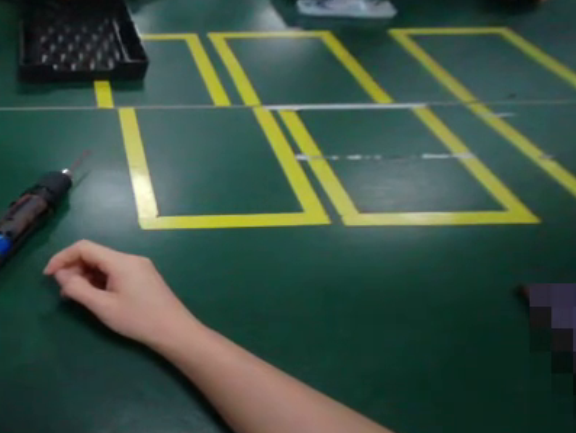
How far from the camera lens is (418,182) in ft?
2.064

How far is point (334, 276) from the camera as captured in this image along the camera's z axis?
0.477 metres

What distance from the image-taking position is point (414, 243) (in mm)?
536

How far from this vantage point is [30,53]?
661 millimetres

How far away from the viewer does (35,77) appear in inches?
24.45

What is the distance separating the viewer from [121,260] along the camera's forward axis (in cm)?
31.8

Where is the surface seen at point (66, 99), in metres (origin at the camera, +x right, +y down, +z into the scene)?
(-0.285, -0.220, 0.598)

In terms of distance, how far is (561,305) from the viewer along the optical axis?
50.2cm

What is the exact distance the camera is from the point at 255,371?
30.4cm

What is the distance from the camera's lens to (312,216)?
1.728 feet
